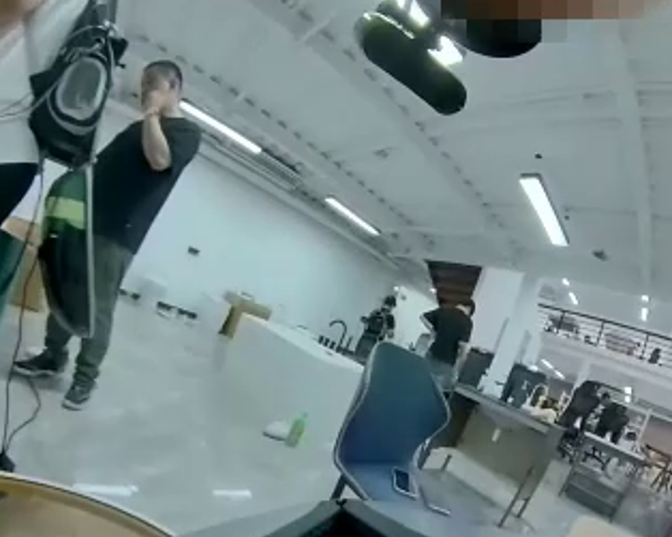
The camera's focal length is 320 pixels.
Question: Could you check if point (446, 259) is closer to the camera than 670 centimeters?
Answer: Yep.

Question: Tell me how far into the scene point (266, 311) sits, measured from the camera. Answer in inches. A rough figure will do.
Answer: 191 inches.

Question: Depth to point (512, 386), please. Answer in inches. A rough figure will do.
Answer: 156 inches.

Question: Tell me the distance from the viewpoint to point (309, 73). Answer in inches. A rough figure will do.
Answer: 119 inches.

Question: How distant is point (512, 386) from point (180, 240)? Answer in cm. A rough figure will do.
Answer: 521 centimeters.

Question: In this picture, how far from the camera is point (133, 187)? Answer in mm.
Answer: 1273 millimeters.

